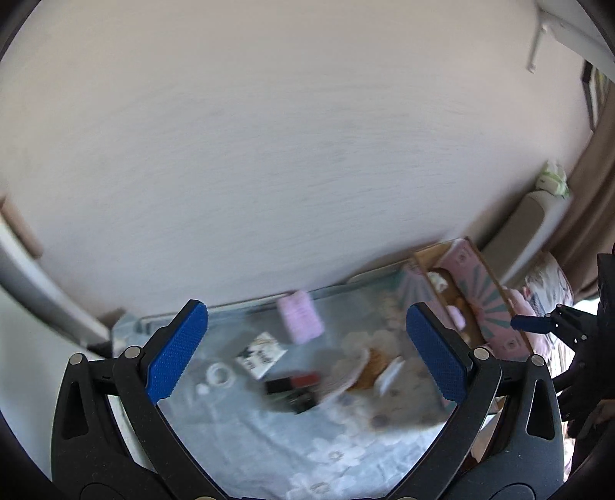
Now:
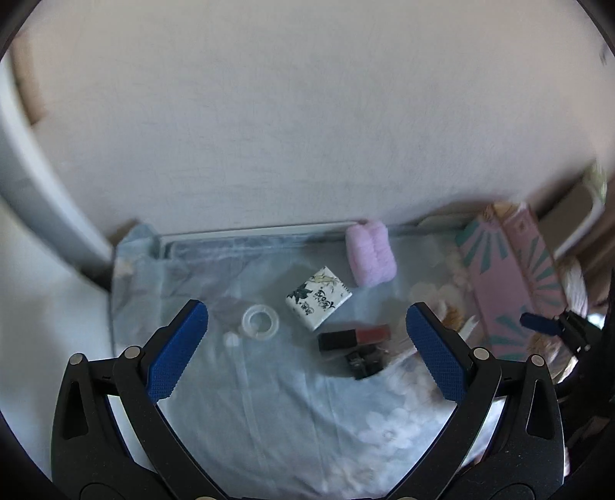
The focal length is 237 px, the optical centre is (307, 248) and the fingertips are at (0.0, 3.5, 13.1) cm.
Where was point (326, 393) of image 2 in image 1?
[276, 424]
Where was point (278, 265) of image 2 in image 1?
[230, 332]
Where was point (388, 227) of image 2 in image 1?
[313, 293]
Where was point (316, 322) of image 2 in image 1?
[259, 373]
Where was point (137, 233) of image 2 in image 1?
[125, 319]
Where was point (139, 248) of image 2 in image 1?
[128, 329]
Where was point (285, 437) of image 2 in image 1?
[250, 458]
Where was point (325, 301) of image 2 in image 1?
[265, 358]
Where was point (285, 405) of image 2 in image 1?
[246, 434]
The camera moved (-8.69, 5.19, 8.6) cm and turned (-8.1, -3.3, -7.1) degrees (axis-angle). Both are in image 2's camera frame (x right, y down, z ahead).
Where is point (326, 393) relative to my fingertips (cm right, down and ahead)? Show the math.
Same point in image 1: (276, 424)
Lens distortion: too large to triangulate
Depth by eye ~ 25.6 cm
Right of the camera ~ 2.4 cm
Down from the camera ~ 18.1 cm
Offset = (right, down, depth) - fingertips = (2.4, 18.1, 25.6) - (0.0, 3.5, 13.1) = (2.4, 14.6, 12.5) cm
Between the fingers? no
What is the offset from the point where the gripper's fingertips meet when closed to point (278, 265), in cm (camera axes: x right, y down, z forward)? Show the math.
Same point in image 1: (230, 332)
Lens distortion: too large to triangulate
Depth by eye ~ 32.4 cm
Right of the camera = (x - centre x) * depth / focal length = (278 - 307) * 32.4 / 237 = -4.0 cm
Down from the camera = (y - centre y) * depth / focal length = (265 - 248) * 32.4 / 237 = 2.3 cm
Offset = (right, down, depth) - fingertips = (-4.0, 2.3, 32.4) - (0.0, 3.5, 13.1) = (-4.0, -1.2, 19.3) cm
Between the fingers? no
